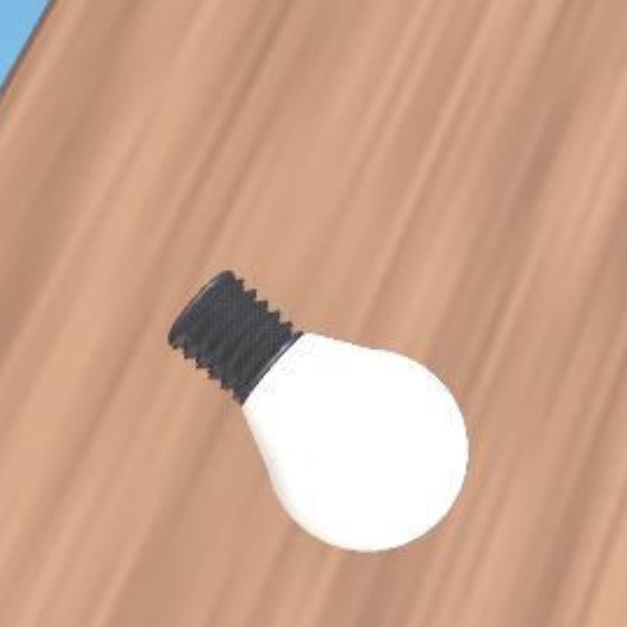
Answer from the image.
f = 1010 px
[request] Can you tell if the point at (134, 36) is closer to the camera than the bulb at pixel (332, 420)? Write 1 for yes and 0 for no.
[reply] 0
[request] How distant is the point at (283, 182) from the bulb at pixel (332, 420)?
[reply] Just about 5.0 cm.
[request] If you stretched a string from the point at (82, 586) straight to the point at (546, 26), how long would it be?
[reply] About 11.8 cm.
